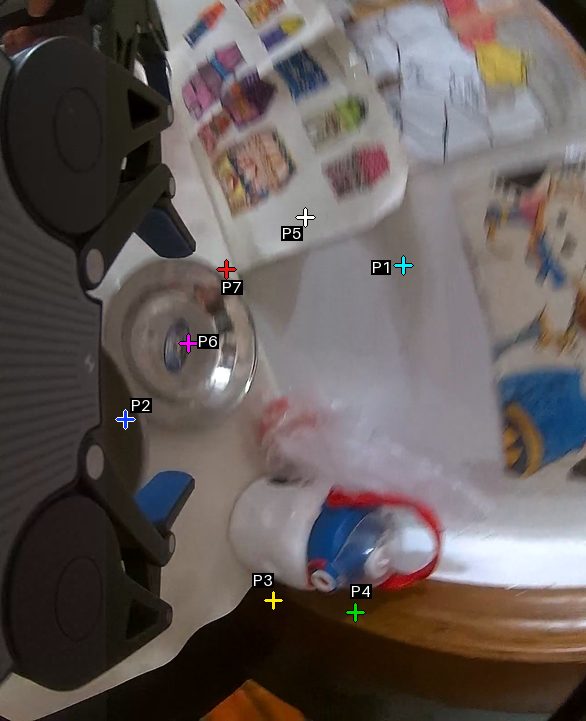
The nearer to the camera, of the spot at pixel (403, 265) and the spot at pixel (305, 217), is the spot at pixel (403, 265).
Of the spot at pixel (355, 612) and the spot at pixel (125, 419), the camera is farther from the spot at pixel (355, 612).
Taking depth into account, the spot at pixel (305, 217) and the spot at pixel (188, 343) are 164 millimeters apart.
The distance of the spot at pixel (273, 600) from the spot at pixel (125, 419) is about 289 millimeters.
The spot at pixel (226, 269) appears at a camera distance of 356 millimeters.
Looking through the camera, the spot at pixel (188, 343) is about 315 millimeters away.
